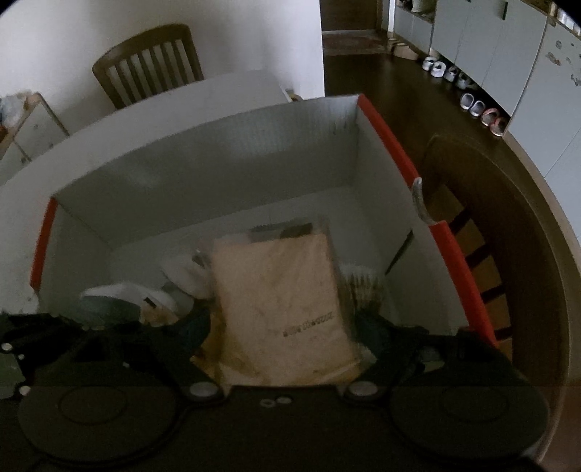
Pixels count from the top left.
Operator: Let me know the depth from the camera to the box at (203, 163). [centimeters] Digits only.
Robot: 20.6
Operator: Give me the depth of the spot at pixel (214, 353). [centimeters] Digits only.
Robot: 15.3
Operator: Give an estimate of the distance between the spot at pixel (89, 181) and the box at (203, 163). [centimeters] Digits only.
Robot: 10.3
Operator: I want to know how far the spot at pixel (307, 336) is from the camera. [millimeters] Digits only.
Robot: 141
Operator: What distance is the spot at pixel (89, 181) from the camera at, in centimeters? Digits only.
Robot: 17.9
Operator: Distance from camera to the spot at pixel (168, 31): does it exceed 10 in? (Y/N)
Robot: Y
